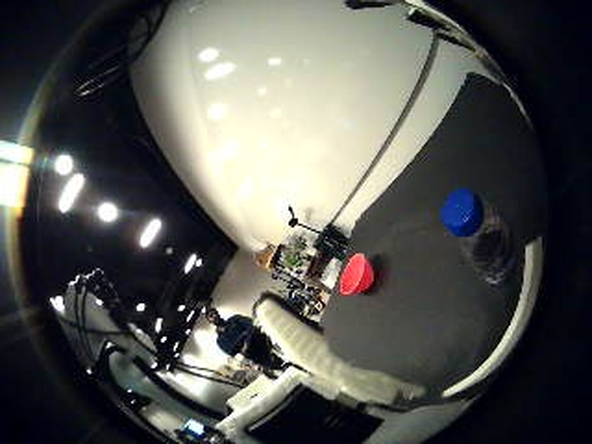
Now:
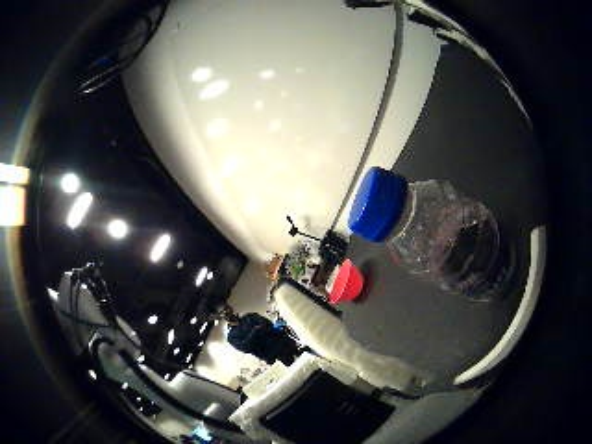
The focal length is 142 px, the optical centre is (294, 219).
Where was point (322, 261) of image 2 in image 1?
[319, 253]
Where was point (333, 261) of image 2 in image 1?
[329, 254]
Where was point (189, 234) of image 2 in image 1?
[179, 219]
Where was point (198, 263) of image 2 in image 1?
[187, 250]
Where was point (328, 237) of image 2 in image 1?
[328, 230]
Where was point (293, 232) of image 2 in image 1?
[293, 223]
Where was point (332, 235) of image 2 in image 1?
[331, 229]
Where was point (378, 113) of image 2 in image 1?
[398, 120]
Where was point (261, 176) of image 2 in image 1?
[266, 164]
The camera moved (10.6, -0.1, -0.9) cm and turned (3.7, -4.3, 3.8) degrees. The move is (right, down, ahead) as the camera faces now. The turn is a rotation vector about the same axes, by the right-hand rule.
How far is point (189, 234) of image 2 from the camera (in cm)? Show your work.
In image 1: (179, 219)
Lens distortion: too large to triangulate
Depth by eye ≈ 328.7 cm
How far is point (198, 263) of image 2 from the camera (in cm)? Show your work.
In image 1: (187, 250)
Lens distortion: too large to triangulate
Depth by eye ≈ 377.5 cm
